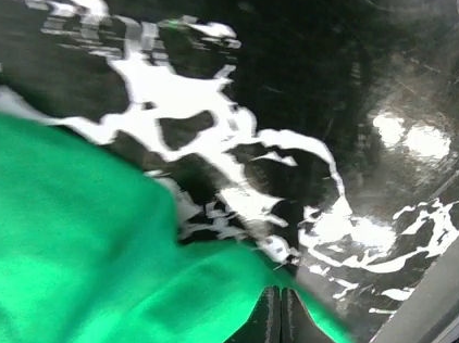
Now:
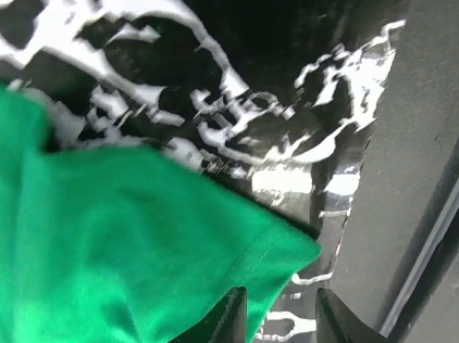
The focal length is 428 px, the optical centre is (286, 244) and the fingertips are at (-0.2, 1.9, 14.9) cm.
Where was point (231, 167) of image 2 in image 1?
[312, 264]
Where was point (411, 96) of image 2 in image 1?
out of view
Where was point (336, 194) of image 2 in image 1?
[391, 298]
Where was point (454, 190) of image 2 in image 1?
out of view
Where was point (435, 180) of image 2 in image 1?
out of view
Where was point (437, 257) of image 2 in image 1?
out of view
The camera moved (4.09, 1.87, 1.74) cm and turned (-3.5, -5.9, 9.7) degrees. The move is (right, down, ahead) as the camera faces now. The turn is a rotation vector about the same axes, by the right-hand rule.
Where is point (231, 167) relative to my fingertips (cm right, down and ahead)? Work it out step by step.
In image 1: (312, 264)
Lens distortion: small
Corrected for the turn = (312, 264) rotated by (3.5, 5.9, -9.7) degrees = (357, 230)
Disparity in x = 357 − 231 = 126 px
Pixels from centre = 357 − 286 = 71 px
Depth = (focal length × move right − pixels from centre × move ahead) / disparity = (428 × 4.09 − 71 × 1.74) / 126 = (1750.52 − 123.54) / 126 = 1626.98 / 126 = 12.9 cm
Right of the camera = (x − centre x) × depth / focal length = (231 − 286) × 12.9 / 428 = -1.7 cm
Down from the camera = (y − centre y) × depth / focal length = (167 − 244) × 12.9 / 428 = -2.3 cm
Offset = (right, down, depth) − fingertips = (-1.7, -2.3, 12.9) − (-0.2, 1.9, 14.9) = (-1.5, -4.2, -2.0) cm
Between the fingers? no
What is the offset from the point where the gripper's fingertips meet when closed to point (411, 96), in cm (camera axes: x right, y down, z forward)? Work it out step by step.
In image 1: out of view, so can't triangulate
Depth ≈ 13.1 cm
Right of the camera = (x − centre x) × depth / focal length = (411 − 286) × 13.1 / 428 = 3.8 cm
Down from the camera = (y − centre y) × depth / focal length = (96 − 244) × 13.1 / 428 = -4.5 cm
Offset = (right, down, depth) − fingertips = (3.8, -4.5, 13.1) − (-0.2, 1.9, 14.9) = (4.0, -6.4, -1.8) cm
Between the fingers? no
